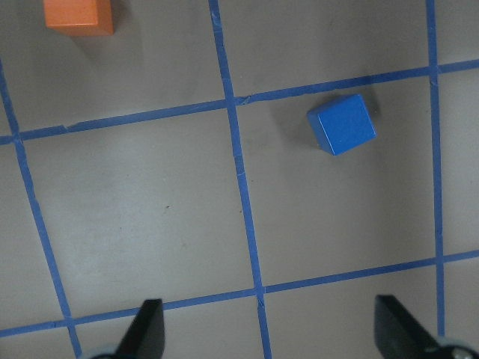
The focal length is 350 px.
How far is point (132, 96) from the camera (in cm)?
39.0
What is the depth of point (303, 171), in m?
0.417
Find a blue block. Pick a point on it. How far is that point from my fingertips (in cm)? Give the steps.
Where the fingertips would meet: pixel (266, 304), depth ≈ 16.0 cm
Blue block: pixel (341, 123), depth ≈ 35.6 cm
Forward = object depth - fingertip depth = 35.6 - 16.0 = 19.6 cm
Right of the fingertips ≈ 9.1 cm
Down from the fingertips ≈ -11.5 cm
Total distance = √(forward² + right² + down²) = √(19.6² + 9.1² + (-11.5)²) = 24.5 cm
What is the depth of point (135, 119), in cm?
39.5
